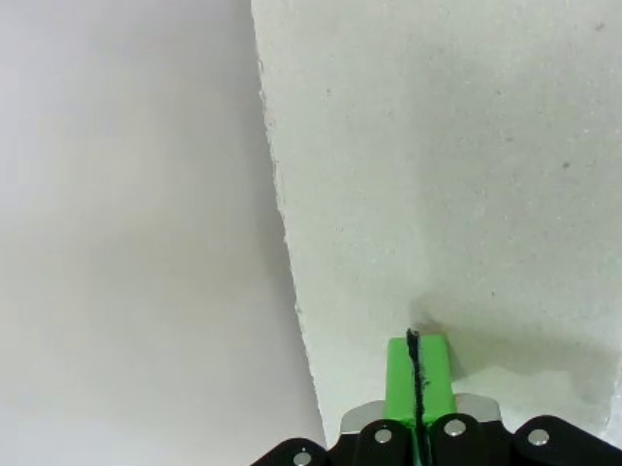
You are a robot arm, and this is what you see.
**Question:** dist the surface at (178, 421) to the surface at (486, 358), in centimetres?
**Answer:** 20.8 centimetres.

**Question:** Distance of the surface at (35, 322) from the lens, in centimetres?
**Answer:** 26.7 centimetres.

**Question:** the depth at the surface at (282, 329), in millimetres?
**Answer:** 246 millimetres.

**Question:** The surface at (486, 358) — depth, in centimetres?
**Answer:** 13.6 centimetres.

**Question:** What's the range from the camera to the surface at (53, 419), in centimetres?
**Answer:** 30.4 centimetres.

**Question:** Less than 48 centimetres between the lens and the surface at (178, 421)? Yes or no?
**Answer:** Yes.

